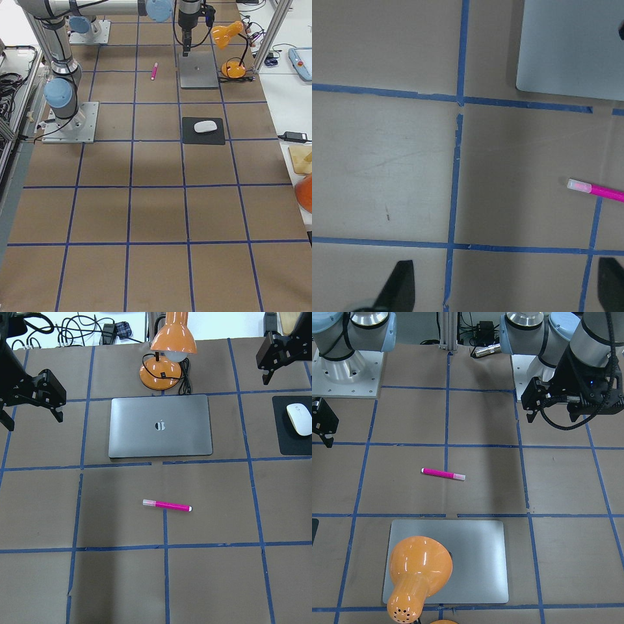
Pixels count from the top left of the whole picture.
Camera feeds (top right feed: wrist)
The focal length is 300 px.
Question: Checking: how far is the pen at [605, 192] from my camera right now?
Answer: 491 mm.

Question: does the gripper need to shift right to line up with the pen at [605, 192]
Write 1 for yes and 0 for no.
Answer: 1

